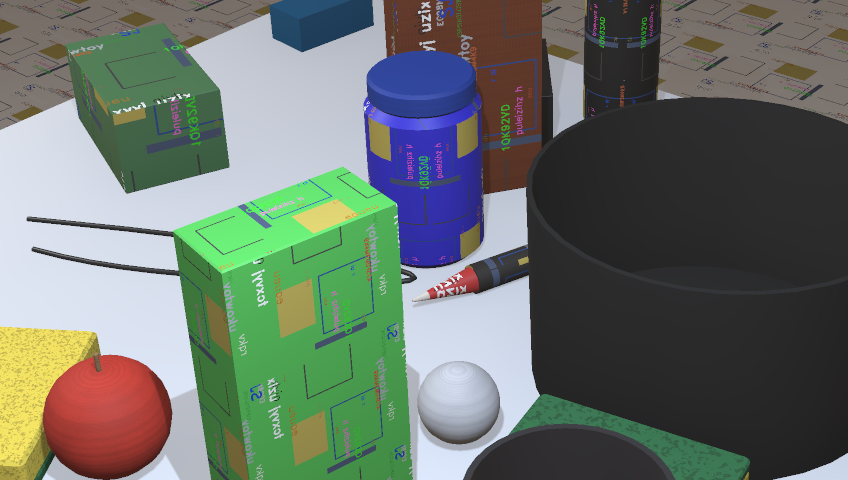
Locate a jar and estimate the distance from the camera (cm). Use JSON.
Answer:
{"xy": [427, 153], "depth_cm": 84.6}

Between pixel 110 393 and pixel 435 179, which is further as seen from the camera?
pixel 435 179

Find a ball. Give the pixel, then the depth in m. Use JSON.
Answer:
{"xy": [458, 402], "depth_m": 0.727}

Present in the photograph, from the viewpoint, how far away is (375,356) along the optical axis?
2.093ft

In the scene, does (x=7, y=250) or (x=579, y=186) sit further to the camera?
(x=7, y=250)

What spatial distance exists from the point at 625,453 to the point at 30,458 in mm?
306

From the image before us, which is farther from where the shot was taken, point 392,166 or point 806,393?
point 392,166

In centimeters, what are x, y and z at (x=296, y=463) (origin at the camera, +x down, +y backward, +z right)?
(9.8, -63.6, -5.6)

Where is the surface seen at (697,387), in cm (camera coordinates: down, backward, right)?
(7.0, -69.1, 13.0)

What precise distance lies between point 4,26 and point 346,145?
2.259 metres

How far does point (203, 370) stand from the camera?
624mm

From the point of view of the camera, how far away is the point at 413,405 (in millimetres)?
782

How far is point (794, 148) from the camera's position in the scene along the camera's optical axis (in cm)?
81.8

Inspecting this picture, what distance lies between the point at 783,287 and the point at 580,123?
0.539 ft

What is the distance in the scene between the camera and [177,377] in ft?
2.662

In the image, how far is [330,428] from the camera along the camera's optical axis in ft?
2.100

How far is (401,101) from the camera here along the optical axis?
2.735 ft

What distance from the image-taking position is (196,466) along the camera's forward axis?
2.449ft

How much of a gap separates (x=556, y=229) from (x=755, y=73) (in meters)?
2.046
